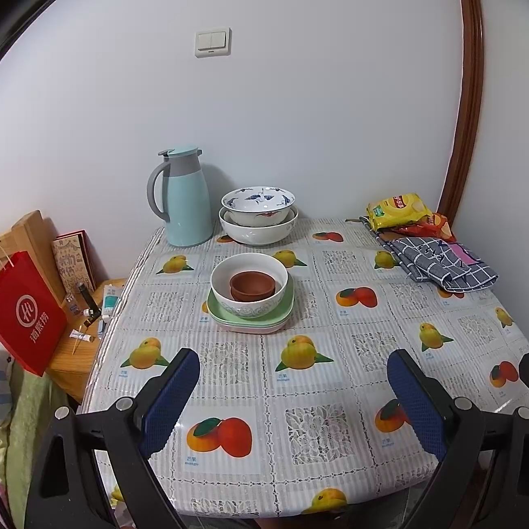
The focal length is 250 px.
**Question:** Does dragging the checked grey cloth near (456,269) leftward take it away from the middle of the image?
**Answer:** No.

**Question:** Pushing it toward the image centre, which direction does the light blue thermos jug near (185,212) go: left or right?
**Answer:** Right.

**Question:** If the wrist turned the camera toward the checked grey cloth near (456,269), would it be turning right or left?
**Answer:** Right.

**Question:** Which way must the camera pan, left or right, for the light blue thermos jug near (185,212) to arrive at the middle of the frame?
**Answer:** Left.

